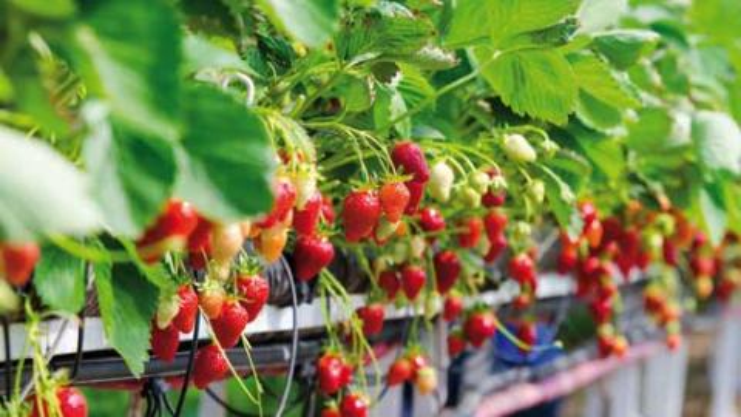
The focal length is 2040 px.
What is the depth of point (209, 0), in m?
1.067
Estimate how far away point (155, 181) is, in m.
0.937
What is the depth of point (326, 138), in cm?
139.0
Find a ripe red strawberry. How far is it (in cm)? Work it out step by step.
Pixel: (169, 230)
Endpoints: (142, 257), (190, 206)
Span in pixels = √((190 − 142)² + (257 − 206)²) = 70 px
Actual span ≈ 3.4 cm
Depth = focal length × actual span ÷ span in pixels = 2040 × 3.4 ÷ 70 = 99.1 cm
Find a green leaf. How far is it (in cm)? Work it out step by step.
Pixel: (224, 156)
Endpoints: (207, 87), (240, 218)
Span in pixels = √((240 − 207)² + (218 − 87)²) = 135 px
Actual span ≈ 6.3 cm
Depth = focal length × actual span ÷ span in pixels = 2040 × 6.3 ÷ 135 = 95.2 cm
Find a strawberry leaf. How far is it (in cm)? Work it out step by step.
Pixel: (127, 311)
Endpoints: (116, 264), (139, 374)
Span in pixels = √((139 − 116)² + (374 − 264)²) = 112 px
Actual span ≈ 6.3 cm
Depth = focal length × actual span ÷ span in pixels = 2040 × 6.3 ÷ 112 = 114.8 cm
